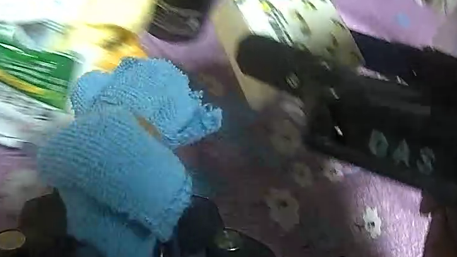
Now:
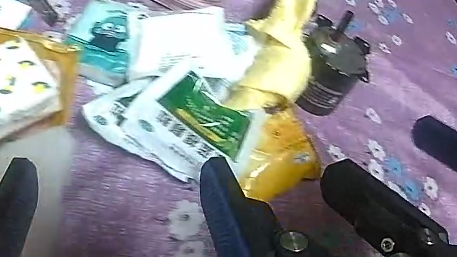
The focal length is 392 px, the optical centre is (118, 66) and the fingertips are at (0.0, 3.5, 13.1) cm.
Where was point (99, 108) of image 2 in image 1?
out of view
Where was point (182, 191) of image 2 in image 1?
[15, 159]
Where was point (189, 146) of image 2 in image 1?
[9, 104]
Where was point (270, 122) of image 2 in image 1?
[109, 60]
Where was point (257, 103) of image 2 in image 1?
[90, 41]
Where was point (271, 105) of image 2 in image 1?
[110, 41]
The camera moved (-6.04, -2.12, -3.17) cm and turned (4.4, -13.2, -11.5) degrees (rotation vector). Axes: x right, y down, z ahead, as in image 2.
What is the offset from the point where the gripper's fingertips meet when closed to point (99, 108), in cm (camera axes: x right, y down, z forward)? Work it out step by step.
Same point in image 1: out of view, so can't triangulate
Depth ~ 25.2 cm
Right of the camera = (x - centre x) * depth / focal length = (99 - 118) * 25.2 / 392 = -1.2 cm
Down from the camera = (y - centre y) * depth / focal length = (108 - 66) * 25.2 / 392 = 2.7 cm
From the fingertips = (right, down, depth) - fingertips = (-1.2, 2.7, 25.2) - (0.0, 3.5, 13.1) = (-1.2, -0.8, 12.1) cm
Between the fingers? no
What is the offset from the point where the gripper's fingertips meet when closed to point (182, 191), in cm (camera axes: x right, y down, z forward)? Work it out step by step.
Same point in image 1: (15, 159)
Lens distortion: too large to triangulate
Depth ~ 24.4 cm
Right of the camera ~ 4.2 cm
Down from the camera ~ 8.2 cm
From the fingertips = (right, down, depth) - fingertips = (4.2, 8.2, 24.4) - (0.0, 3.5, 13.1) = (4.2, 4.7, 11.3) cm
Between the fingers? no
